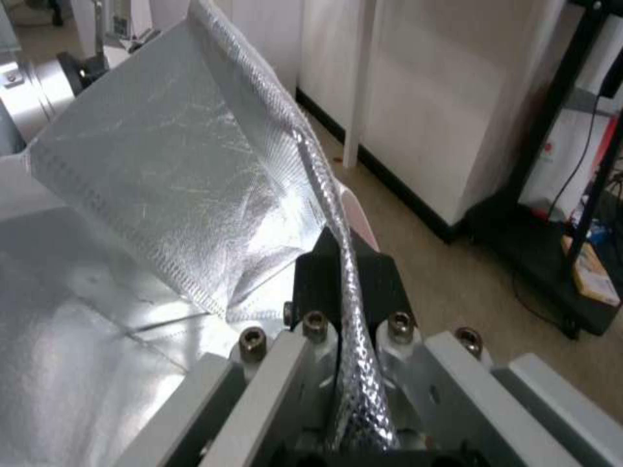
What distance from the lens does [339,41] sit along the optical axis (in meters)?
1.254

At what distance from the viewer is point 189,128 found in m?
0.164

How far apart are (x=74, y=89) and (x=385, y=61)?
978 mm

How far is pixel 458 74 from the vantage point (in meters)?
0.887

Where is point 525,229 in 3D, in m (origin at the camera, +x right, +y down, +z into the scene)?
(0.628, -0.015, 0.924)

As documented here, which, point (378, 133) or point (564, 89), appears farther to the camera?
point (378, 133)

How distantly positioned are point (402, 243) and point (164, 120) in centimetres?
85.9

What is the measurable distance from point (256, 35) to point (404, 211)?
2.551 feet

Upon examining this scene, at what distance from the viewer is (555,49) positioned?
2.663 feet

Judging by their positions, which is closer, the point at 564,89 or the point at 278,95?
the point at 278,95

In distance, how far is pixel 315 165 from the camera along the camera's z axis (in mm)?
127

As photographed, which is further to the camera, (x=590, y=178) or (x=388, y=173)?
(x=388, y=173)

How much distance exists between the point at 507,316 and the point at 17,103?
96.8cm

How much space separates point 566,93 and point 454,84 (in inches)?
10.37

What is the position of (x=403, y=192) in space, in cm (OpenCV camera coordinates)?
(31.7, -11.5, 109.9)

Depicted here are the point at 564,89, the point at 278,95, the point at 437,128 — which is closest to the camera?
the point at 278,95

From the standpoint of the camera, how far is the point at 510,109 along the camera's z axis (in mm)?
827

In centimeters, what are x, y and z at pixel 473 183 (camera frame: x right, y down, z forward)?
(48.2, -11.9, 94.4)

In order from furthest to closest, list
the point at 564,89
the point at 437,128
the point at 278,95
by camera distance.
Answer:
the point at 437,128, the point at 564,89, the point at 278,95

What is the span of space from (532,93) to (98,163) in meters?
1.025

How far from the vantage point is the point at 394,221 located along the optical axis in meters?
1.007

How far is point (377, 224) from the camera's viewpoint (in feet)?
3.272

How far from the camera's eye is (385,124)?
1165 millimetres
